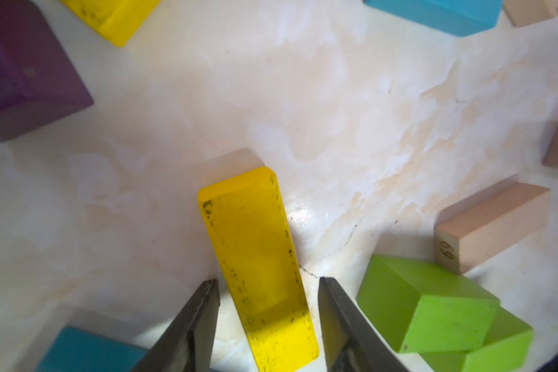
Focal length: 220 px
If this photo were rotated a full 360 degrees, would the yellow bar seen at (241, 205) end up to the left or right of the teal block seen at (458, 8)? Format: JSON -> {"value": "left"}
If the camera photo were rotated 360 degrees, which side of the teal block seen at (458, 8) would the yellow bar appear on: right or left? Format: JSON -> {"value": "left"}
Is it correct to say that the purple block seen at (18, 85) sits nearer to the camera than the yellow bar? Format: JSON -> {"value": "yes"}
Sliding a ruler held flat across the picture from its bottom edge upward, which of the yellow bar or the teal block seen at (458, 8) does the ruler reach first? Format: JSON -> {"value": "the yellow bar"}
